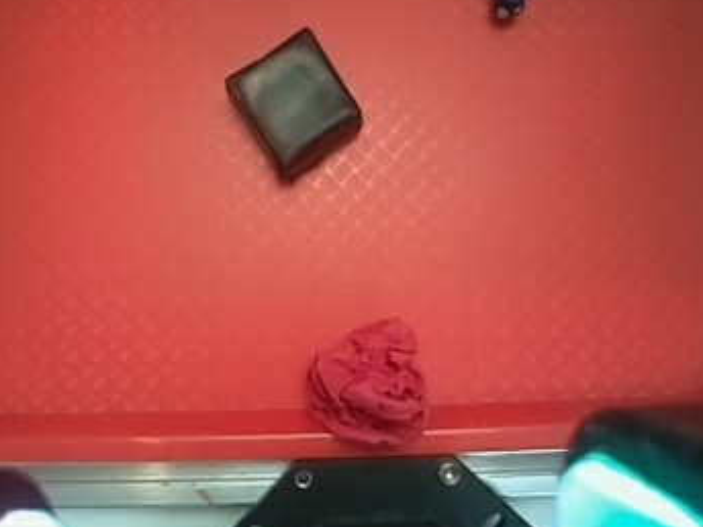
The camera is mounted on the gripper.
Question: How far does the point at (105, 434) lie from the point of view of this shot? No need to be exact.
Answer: 261 mm

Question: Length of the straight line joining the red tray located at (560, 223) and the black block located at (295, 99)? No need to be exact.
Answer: 125 mm

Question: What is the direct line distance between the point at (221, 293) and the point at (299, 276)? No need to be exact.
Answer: 33 mm

